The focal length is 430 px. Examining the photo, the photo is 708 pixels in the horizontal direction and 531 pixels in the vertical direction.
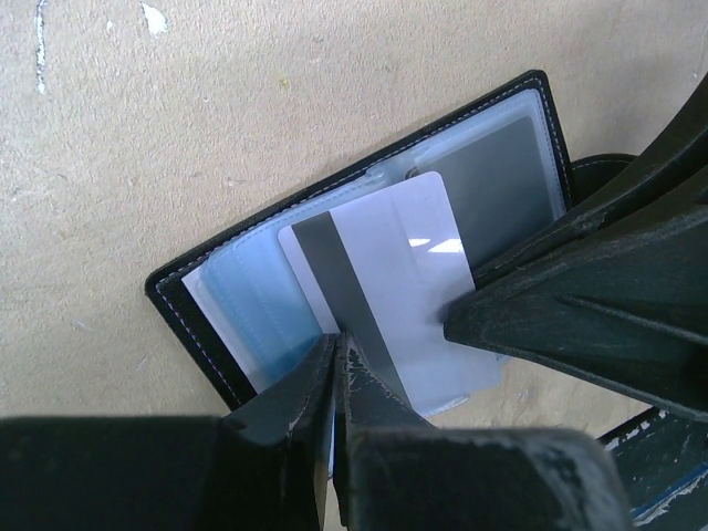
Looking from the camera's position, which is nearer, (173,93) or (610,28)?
(173,93)

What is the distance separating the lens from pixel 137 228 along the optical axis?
125 mm

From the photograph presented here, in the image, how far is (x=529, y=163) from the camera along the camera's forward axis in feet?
0.514

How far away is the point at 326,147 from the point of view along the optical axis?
139 mm

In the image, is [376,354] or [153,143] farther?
[376,354]

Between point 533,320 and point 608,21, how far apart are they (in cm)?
12.7

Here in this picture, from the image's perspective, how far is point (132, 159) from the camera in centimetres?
12.0

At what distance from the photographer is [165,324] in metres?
0.134

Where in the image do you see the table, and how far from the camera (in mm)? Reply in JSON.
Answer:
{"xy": [222, 100], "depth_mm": 125}

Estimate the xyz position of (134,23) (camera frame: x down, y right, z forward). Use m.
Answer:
(-0.065, -0.059, 0.112)

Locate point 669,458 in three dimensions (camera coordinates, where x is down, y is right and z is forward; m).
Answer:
(0.116, 0.191, 0.262)

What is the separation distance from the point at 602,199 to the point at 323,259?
90 mm

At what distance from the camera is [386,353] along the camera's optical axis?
0.150 m

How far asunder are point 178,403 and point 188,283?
4.3cm

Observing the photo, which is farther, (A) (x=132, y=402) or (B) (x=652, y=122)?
(B) (x=652, y=122)

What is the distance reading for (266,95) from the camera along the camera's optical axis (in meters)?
0.129

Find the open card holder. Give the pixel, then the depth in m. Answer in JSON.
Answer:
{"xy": [238, 304], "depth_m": 0.134}

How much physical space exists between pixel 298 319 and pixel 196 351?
3.3cm

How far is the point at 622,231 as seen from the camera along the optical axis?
11.8 cm
